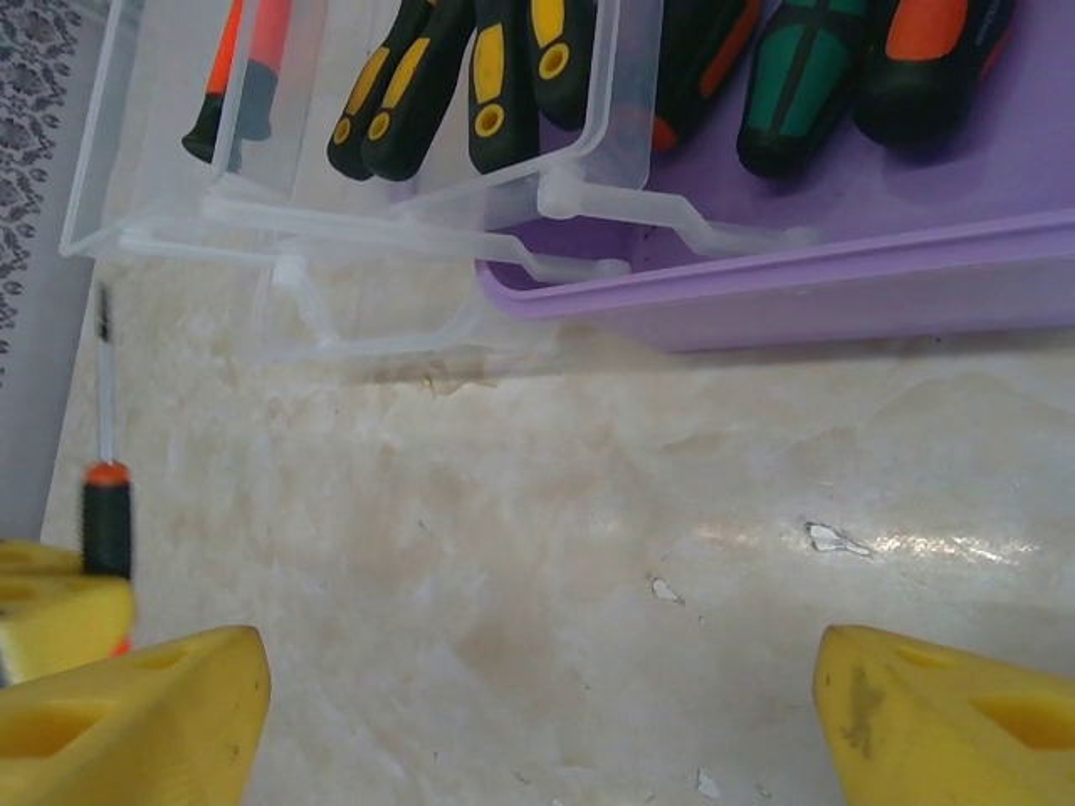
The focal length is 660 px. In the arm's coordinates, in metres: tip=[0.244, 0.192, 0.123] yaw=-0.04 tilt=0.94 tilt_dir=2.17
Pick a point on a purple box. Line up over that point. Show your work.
Purple box: pixel (807, 286)
Going straight down, the gripper lands at: (804, 621)
Error right in the image ≈ 0.029 m
Error up in the image ≈ 0.064 m
Image right, in the arm's axes = (cos(yaw), sin(yaw)) = (cos(-0.04), sin(-0.04)) = (0.999, -0.040)
Image up, in the arm's axes = (-sin(yaw), cos(yaw)) = (0.040, 0.999)
Move = error right × image right + error up × image up = 0.029 × (0.999, -0.040) + 0.064 × (0.040, 0.999) = (0.032, 0.063) m
New position = tip + move = (0.244, 0.192) + (0.032, 0.063) = (0.276, 0.255) m
Distance to move = √(0.032² + 0.063²) = 0.071 m
Lined up before moving (within 0.02 m)? 0.071 ≥ 0.02, so no
